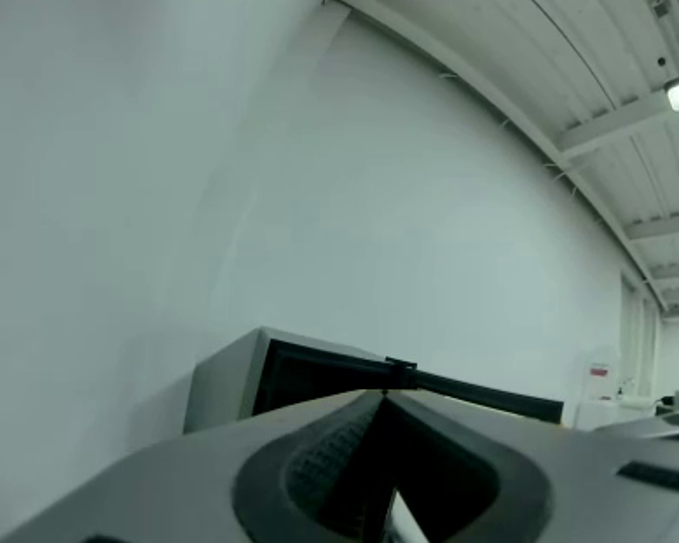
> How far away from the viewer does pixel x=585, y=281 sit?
The camera is 2.0 m from pixel x=585, y=281.
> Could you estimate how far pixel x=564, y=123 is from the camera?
Its depth is about 1.7 m.
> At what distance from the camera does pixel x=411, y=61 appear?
1.4 m.
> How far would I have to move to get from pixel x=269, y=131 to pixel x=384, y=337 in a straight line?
It's about 1.0 m.
